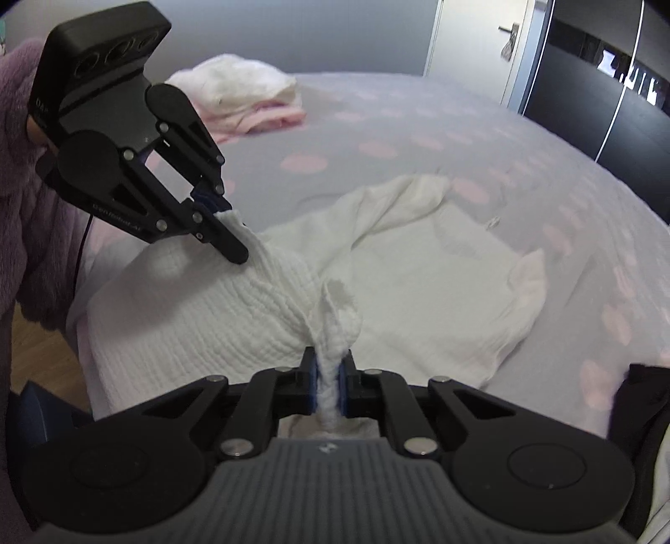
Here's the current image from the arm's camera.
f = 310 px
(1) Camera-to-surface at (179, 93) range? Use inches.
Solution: 7.5
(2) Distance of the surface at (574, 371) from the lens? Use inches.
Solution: 10.3
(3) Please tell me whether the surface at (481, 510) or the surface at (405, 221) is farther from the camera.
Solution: surface at (405, 221)
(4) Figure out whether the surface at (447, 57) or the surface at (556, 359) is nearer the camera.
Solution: surface at (556, 359)
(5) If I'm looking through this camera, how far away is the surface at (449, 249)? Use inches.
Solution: 14.4
